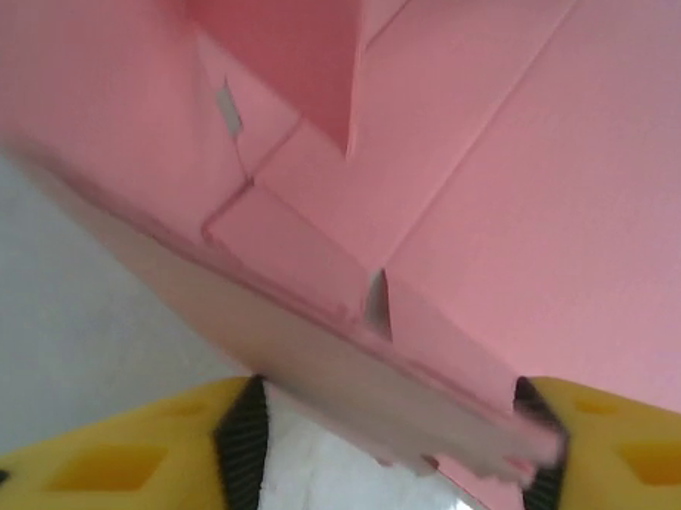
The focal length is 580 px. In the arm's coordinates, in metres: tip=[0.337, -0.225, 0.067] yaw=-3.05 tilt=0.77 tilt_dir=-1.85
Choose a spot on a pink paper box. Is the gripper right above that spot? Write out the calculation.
Pink paper box: at (519, 145)
Spot straight below the gripper: (319, 386)
Gap right in the picture: about 0.057 m
Gap up in the picture: about 0.065 m
Picture right, in the arm's axes = (cos(yaw), sin(yaw)) = (cos(-3.05), sin(-3.05)) = (-0.996, -0.091)
Picture up, in the arm's axes = (-sin(yaw), cos(yaw)) = (0.091, -0.996)
Move = gap right * picture right + gap up * picture up = 0.057 * (-0.996, -0.091) + 0.065 * (0.091, -0.996) = (-0.051, -0.070) m
New position = tip + move = (0.337, -0.225) + (-0.051, -0.070) = (0.286, -0.295) m
Distance to move = sqrt((-0.051)^2 + (-0.070)^2) = 0.087 m
Lined up (within 0.02 m)? 0.087 >= 0.02, so no
